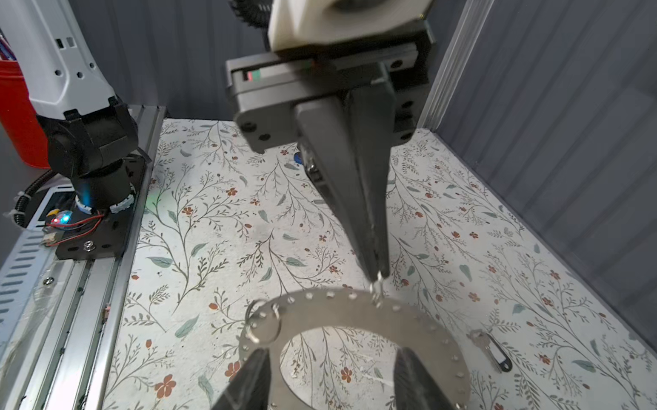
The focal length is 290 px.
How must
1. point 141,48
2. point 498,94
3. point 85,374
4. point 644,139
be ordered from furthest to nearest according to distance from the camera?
point 498,94, point 141,48, point 644,139, point 85,374

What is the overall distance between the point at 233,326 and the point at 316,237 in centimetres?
17.5

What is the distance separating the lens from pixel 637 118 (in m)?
0.46

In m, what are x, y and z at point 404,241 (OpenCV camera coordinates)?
(0.132, 0.060, 0.496)

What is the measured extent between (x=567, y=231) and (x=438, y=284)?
335mm

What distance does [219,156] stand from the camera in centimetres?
56.9

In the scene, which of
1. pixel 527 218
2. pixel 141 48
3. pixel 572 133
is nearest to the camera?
pixel 572 133

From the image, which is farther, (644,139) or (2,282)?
(644,139)

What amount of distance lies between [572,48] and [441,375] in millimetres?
676

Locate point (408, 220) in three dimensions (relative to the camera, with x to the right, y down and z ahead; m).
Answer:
(0.150, 0.027, 0.538)

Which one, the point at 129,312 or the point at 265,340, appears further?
the point at 129,312

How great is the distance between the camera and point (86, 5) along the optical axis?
53.4cm

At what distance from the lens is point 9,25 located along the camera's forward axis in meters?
0.28

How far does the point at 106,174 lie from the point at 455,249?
545 mm

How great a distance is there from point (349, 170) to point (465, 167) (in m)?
0.70

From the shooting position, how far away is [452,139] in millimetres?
839

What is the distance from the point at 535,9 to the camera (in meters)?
0.59

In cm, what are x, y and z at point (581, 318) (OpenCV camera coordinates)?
(39.8, 16.8, 44.6)

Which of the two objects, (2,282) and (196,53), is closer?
(2,282)

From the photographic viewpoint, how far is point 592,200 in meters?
0.52

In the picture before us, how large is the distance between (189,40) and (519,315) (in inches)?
30.38

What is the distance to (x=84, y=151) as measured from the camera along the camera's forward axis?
33.8 centimetres

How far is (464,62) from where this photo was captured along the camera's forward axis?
77.0cm
